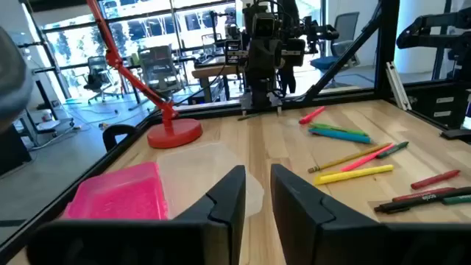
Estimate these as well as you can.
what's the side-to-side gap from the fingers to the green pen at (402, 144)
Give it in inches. Right: 11.5in
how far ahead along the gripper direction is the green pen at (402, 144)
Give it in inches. 12.1in
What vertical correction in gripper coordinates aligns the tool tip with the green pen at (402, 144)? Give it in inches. Down: 4.3in
